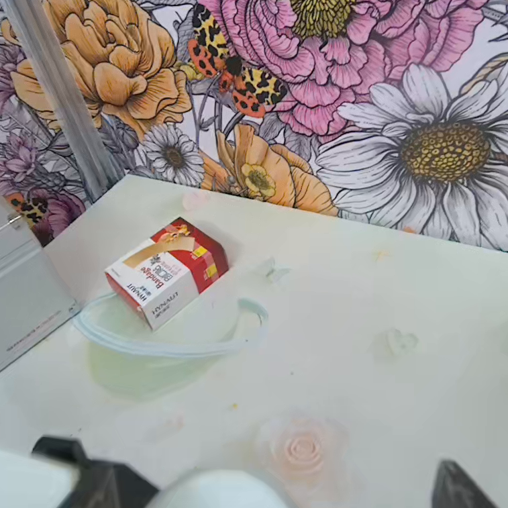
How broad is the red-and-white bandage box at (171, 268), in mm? 130
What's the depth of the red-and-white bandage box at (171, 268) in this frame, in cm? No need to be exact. 59
